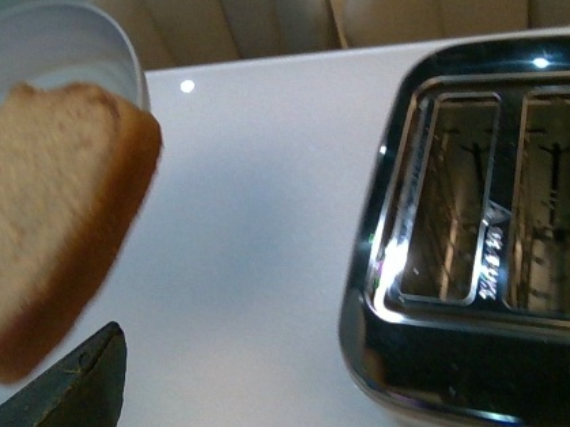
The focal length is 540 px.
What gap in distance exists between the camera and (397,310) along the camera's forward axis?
0.274m

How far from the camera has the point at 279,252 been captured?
0.566 metres

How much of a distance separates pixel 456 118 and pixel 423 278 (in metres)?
0.120

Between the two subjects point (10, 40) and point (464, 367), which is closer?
point (464, 367)

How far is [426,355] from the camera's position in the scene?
0.256m

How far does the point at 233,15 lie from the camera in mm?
957

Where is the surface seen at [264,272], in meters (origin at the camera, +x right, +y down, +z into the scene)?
(-0.021, 0.061, 0.557)

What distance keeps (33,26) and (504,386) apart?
0.299m

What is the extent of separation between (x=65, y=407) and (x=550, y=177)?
37.4 centimetres

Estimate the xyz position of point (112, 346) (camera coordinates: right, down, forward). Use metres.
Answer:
(-0.029, 0.023, 0.093)

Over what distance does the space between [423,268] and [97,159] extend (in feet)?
0.624

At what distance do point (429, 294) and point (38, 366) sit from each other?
0.637 ft

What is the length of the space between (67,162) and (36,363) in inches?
2.63

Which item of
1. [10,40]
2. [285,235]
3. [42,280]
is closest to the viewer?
[42,280]

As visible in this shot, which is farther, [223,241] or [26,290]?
[223,241]

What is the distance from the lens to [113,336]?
9.4 cm

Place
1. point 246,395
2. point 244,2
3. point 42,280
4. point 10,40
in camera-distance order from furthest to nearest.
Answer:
point 244,2 > point 246,395 > point 10,40 > point 42,280

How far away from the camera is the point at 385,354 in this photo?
0.264m

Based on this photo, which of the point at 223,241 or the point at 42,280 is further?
the point at 223,241

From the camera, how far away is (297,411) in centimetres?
46.1

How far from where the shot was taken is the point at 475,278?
0.884 ft

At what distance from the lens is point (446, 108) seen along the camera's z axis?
0.351 m

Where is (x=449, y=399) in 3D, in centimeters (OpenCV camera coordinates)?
(7.5, 8.5, 24.4)
